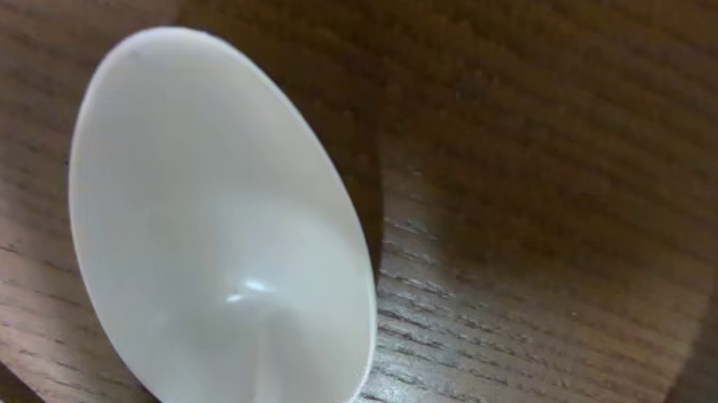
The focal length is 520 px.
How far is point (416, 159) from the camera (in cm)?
7.2
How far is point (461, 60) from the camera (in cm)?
6.6
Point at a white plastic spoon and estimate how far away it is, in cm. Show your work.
Position in the image: (224, 257)
Edges: (123, 357), (357, 216)
Size in pixels = √((357 - 123)² + (357 - 216)²) = 273 px
True size ≈ 4.1 cm
Depth = focal length × true size / size in pixels = 520 × 4.1 / 273 = 7.8 cm
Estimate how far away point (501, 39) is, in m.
0.07
